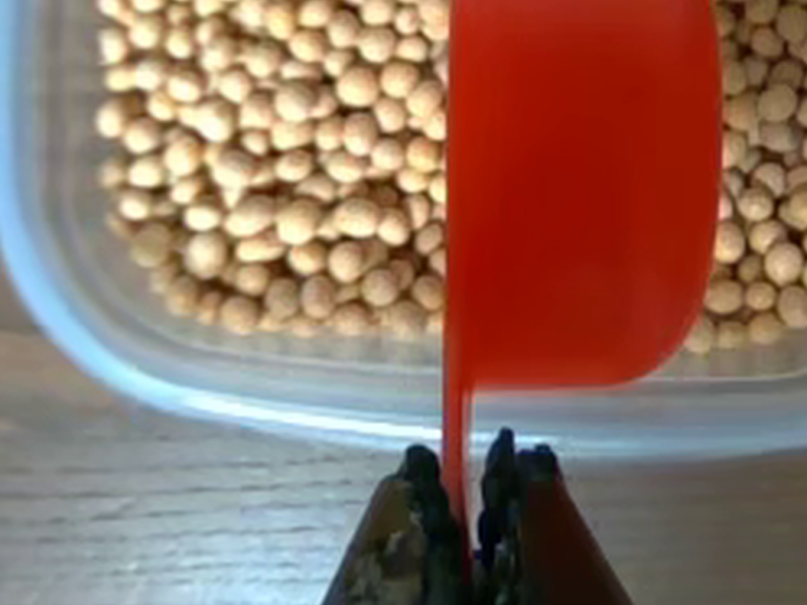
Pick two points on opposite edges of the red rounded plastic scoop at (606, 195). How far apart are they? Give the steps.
Physical size ≈ 2.6 cm
Edge pixels: (450, 194), (716, 197)
Apparent size = sqrt((716 - 450)^2 + (197 - 194)^2) = 266 px
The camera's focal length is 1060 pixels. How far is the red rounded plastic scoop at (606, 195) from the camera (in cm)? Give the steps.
Distance = focal length * physical size / apparent size = 1060 * 2.6 / 266 = 10.4 cm
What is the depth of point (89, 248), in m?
0.173
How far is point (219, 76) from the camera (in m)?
0.183
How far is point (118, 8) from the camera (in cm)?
18.1
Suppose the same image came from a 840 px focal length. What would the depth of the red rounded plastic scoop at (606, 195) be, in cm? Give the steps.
Distance = focal length * physical size / apparent size = 840 * 2.6 / 266 = 8.2 cm
